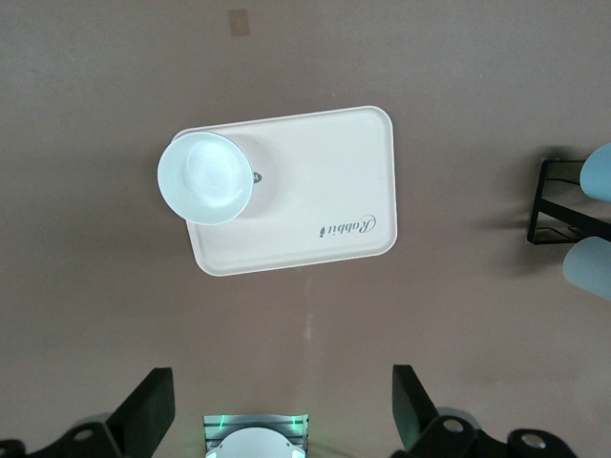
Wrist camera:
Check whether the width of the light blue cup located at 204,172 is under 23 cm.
yes
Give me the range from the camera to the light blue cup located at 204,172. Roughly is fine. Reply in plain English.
Close to 50 cm.
